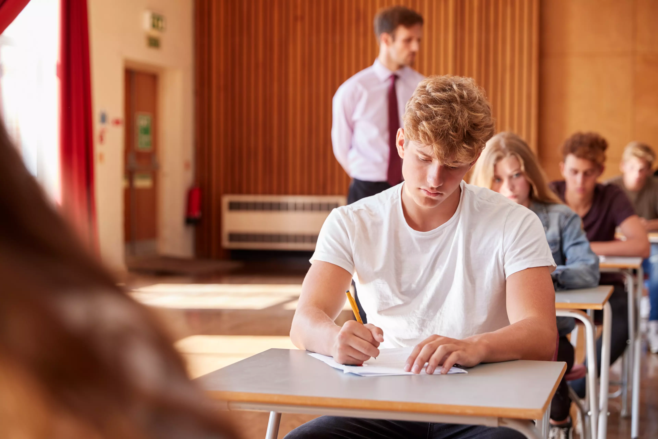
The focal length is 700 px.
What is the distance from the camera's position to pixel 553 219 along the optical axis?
2805mm

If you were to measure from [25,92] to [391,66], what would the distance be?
3355 mm

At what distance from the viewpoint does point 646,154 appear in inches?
196

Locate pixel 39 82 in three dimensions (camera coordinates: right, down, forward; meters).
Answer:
(-2.47, -1.17, 5.99)

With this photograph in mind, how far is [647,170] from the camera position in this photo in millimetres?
5020

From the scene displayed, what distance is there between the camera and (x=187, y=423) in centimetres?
24

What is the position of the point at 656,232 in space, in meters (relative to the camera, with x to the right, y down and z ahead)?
(2.22, 0.09, 4.75)

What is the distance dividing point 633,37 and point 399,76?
4717 millimetres

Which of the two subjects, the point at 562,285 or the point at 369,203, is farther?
the point at 562,285

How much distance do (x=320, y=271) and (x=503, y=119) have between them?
6939 mm

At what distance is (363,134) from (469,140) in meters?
2.78

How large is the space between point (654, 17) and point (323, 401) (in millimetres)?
7911

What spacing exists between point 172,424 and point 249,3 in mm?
8941

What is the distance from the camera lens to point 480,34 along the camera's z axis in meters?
8.22

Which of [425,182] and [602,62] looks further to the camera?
[602,62]

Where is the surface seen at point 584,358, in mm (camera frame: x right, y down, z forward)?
(1290, 703, 3543)

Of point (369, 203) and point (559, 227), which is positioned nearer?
point (369, 203)

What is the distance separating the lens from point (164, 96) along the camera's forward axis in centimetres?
848

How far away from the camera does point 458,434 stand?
1470 mm

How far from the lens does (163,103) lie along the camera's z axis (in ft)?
27.8

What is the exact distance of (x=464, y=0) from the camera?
324 inches

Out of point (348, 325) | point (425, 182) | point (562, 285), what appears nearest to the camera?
point (348, 325)

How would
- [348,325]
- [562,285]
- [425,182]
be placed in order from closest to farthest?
[348,325] → [425,182] → [562,285]
